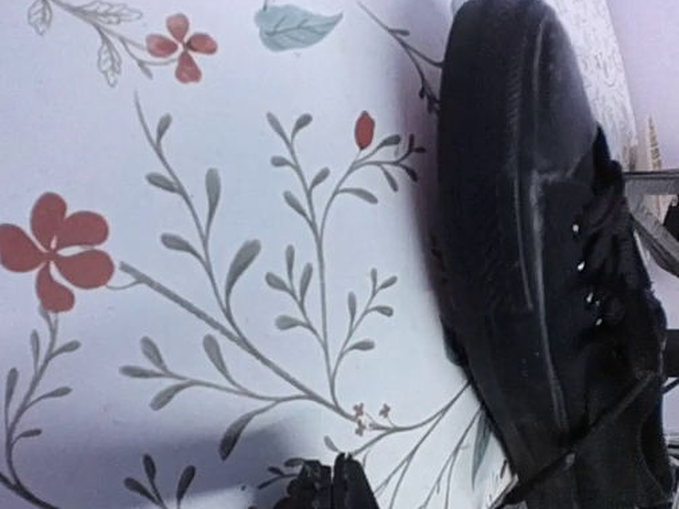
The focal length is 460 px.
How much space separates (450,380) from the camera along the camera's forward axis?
0.147 metres

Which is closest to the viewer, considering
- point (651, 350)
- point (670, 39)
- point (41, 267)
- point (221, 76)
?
point (41, 267)

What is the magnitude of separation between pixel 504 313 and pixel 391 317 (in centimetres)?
3.3

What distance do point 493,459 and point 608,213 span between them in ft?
0.356

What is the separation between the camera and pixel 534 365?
0.431 feet

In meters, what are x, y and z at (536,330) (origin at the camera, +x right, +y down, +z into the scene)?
(0.058, 0.023, 0.126)

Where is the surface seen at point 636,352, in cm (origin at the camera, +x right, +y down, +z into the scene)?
(10.6, 3.5, 13.8)

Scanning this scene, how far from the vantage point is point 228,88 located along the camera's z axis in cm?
8.9

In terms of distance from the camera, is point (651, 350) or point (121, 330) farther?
point (651, 350)

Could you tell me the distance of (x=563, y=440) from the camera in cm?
14.8

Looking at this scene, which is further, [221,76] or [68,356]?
[221,76]

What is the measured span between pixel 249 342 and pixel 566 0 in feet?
1.339

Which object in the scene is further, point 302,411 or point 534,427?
point 534,427

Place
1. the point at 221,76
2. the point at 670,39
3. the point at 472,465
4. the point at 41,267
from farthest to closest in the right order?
1. the point at 670,39
2. the point at 472,465
3. the point at 221,76
4. the point at 41,267

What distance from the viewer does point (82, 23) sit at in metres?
0.066

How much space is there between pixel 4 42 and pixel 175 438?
0.250ft

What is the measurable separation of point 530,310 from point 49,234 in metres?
0.119

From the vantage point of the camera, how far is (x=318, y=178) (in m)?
0.107

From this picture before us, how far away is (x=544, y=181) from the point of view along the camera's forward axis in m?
0.118

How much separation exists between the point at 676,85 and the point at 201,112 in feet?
2.533

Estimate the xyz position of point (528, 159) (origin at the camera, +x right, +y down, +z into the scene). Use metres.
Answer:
(0.050, -0.025, 0.113)

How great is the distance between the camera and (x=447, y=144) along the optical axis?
11.9cm

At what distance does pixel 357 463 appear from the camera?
0.289ft
